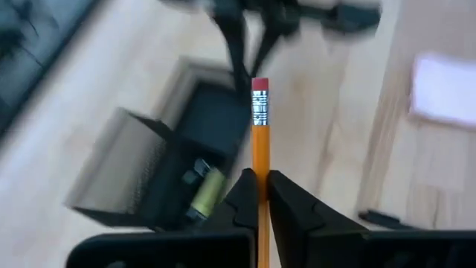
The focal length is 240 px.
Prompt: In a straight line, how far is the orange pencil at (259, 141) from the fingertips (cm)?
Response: 2.0 cm

